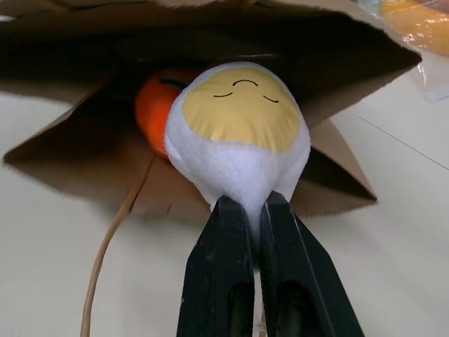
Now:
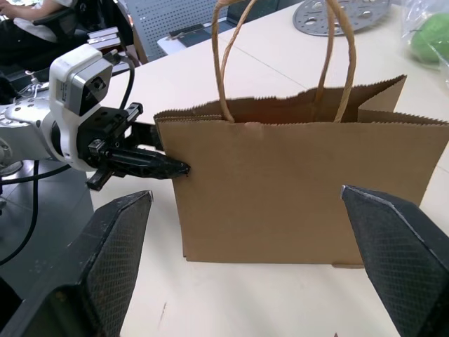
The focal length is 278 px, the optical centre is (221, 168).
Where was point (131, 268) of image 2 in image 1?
on the gripper
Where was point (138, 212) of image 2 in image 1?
on the gripper
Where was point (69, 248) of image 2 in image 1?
on the gripper
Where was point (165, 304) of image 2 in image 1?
out of view
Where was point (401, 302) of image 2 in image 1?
on the gripper
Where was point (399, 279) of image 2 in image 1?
on the gripper
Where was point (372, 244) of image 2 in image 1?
on the gripper
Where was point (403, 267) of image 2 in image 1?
on the gripper
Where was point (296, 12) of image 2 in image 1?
out of view
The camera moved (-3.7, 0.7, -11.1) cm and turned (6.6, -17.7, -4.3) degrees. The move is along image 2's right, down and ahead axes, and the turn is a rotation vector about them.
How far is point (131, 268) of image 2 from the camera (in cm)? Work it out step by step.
Match in image 1: it moves with the camera, so can't triangulate
Depth ≈ 8.1 cm
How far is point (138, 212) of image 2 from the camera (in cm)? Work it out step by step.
Match in image 1: it moves with the camera, so can't triangulate
Depth ≈ 8.8 cm
